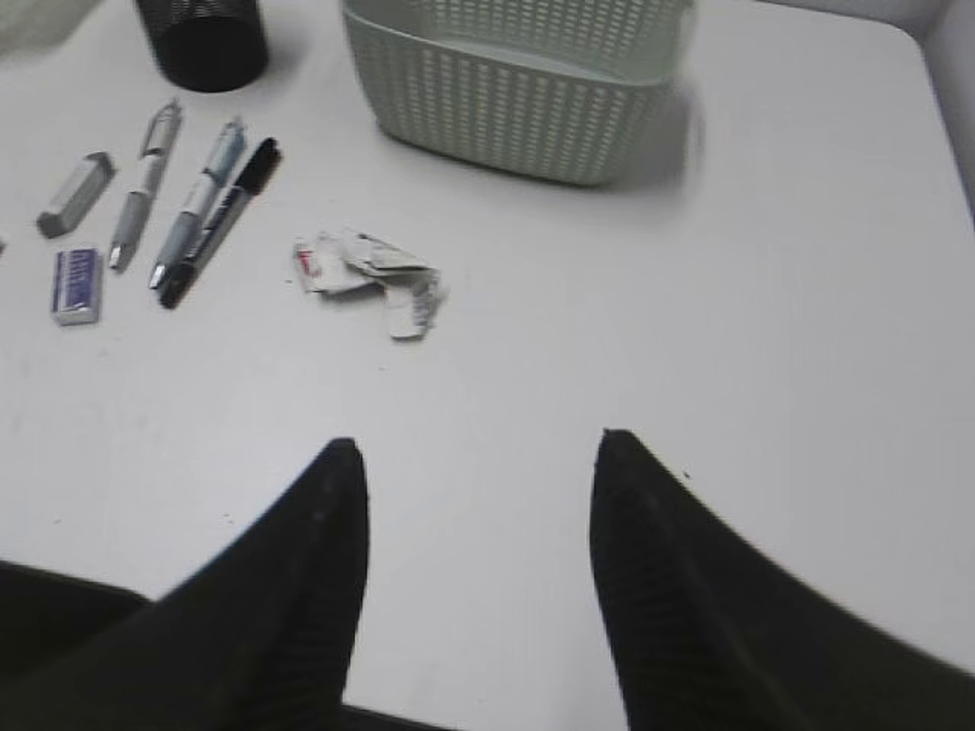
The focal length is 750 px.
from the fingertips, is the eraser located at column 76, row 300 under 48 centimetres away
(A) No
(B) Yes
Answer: B
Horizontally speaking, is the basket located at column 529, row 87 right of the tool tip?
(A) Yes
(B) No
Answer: A
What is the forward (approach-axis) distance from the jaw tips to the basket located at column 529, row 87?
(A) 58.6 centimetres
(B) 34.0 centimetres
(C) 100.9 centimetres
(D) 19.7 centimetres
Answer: B
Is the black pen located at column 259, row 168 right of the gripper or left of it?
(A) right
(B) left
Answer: B
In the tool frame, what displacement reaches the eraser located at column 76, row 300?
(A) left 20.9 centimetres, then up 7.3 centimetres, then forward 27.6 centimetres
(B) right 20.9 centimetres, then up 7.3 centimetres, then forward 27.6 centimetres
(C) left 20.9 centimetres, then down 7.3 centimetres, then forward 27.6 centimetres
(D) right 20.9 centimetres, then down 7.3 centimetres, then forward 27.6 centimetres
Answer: C
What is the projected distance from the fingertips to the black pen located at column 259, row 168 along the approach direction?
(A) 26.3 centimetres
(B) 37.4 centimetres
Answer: B
